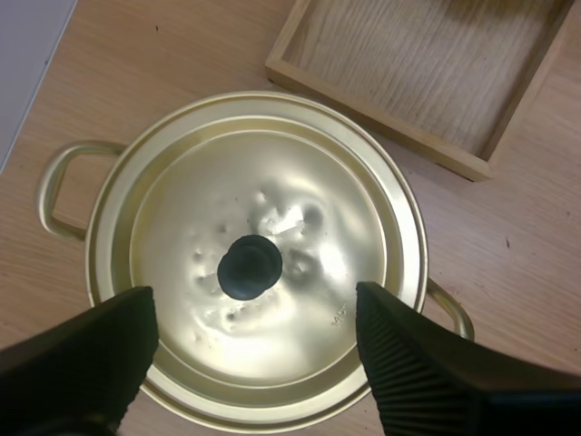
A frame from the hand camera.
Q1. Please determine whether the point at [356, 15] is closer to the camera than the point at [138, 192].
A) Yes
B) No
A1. B

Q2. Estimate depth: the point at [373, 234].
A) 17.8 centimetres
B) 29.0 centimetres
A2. A

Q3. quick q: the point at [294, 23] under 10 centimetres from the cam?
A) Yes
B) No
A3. B

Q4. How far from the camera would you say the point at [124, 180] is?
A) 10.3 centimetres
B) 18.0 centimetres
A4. B

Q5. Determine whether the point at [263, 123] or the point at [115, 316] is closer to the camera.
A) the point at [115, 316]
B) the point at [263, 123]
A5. A

